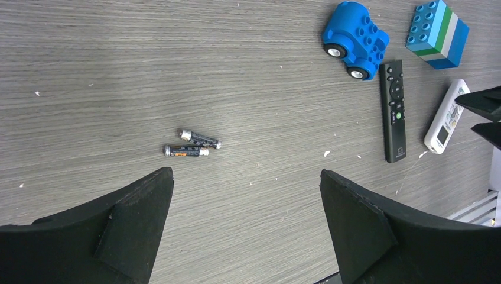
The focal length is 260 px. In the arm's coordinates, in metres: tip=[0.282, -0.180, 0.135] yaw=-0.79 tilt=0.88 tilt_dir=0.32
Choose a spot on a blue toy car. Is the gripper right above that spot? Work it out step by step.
Blue toy car: at (355, 41)
Going straight down, the gripper lands at: (192, 150)
Error right in the picture ~ 0.183 m
Error up in the picture ~ 0.118 m
Picture right, in the arm's axes = (cos(yaw), sin(yaw)) = (cos(-0.79), sin(-0.79)) = (0.704, -0.710)
Picture up, in the arm's axes = (-sin(yaw), cos(yaw)) = (0.710, 0.704)
Move = error right * picture right + error up * picture up = 0.183 * (0.704, -0.710) + 0.118 * (0.710, 0.704) = (0.213, -0.047) m
Goal = tip + move = (0.282, -0.180) + (0.213, -0.047) = (0.495, -0.227) m
Length of the move = sqrt(0.213**2 + (-0.047)**2) = 0.218 m
Lined up (within 0.02 m)? 0.218 >= 0.02, so no
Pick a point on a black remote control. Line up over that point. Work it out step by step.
Black remote control: at (390, 69)
Going straight down, the gripper lands at: (192, 150)
Error right in the picture ~ 0.280 m
Error up in the picture ~ 0.097 m
Picture right, in the arm's axes = (cos(yaw), sin(yaw)) = (cos(-0.79), sin(-0.79)) = (0.704, -0.710)
Picture up, in the arm's axes = (-sin(yaw), cos(yaw)) = (0.710, 0.704)
Move = error right * picture right + error up * picture up = 0.280 * (0.704, -0.710) + 0.097 * (0.710, 0.704) = (0.266, -0.131) m
Goal = tip + move = (0.282, -0.180) + (0.266, -0.131) = (0.548, -0.311) m
Length of the move = sqrt(0.266**2 + (-0.131)**2) = 0.297 m
Lined up already (within 0.02 m)? 0.297 >= 0.02, so no
